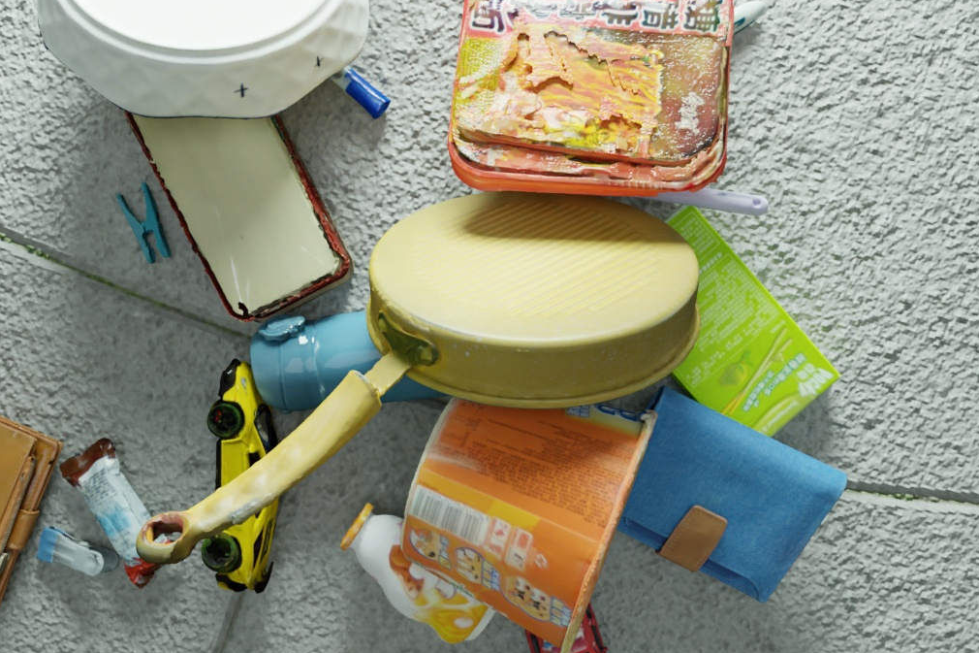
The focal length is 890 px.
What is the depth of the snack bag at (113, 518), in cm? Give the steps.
Edges: (72, 456), (152, 578)
Real span: about 10.1 cm
Apparent span = sqrt((152 - 72)^2 + (578 - 456)^2) = 146 px
Distance = focal length * real span / apparent span = 890 * 10.1 / 146 = 61.6 cm
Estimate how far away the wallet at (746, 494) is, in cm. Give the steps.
Edges: (650, 404), (841, 496)
Real span: about 14.0 cm
Apparent span = sqrt((841 - 650)^2 + (496 - 404)^2) = 212 px
Distance = focal length * real span / apparent span = 890 * 14.0 / 212 = 58.8 cm
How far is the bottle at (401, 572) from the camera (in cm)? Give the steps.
Edges: (354, 520), (474, 638)
Real span: about 11.3 cm
Apparent span = sqrt((474 - 354)^2 + (638 - 520)^2) = 168 px
Distance = focal length * real span / apparent span = 890 * 11.3 / 168 = 59.9 cm
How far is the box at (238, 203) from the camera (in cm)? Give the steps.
Edges: (186, 117), (285, 312)
Real span: about 14.3 cm
Apparent span = sqrt((285 - 186)^2 + (312 - 117)^2) = 219 px
Distance = focal length * real span / apparent span = 890 * 14.3 / 219 = 58.1 cm
